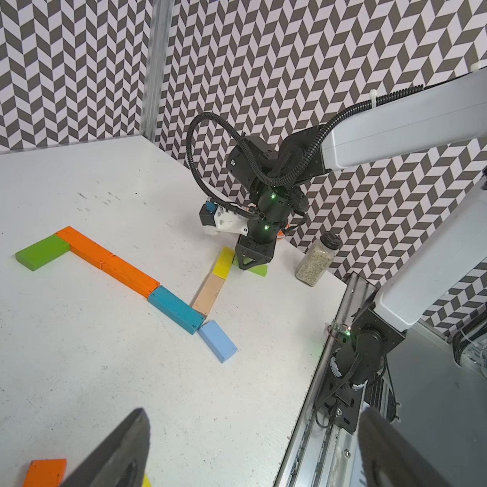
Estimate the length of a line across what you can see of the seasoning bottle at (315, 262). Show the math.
Physical span ≈ 11.8 cm
Edges: (303, 281), (335, 233)
Apparent span = √((335 − 303)² + (281 − 233)²) = 58 px
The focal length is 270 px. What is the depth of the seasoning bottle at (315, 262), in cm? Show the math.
Distance = focal length × physical span ÷ apparent span = 270 × 11.8 ÷ 58 = 54.9 cm
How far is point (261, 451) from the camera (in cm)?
34.5
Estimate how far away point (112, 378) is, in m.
0.336
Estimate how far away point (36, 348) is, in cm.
32.6
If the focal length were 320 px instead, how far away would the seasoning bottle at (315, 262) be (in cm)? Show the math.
Distance = focal length × physical span ÷ apparent span = 320 × 11.8 ÷ 58 = 65.1 cm
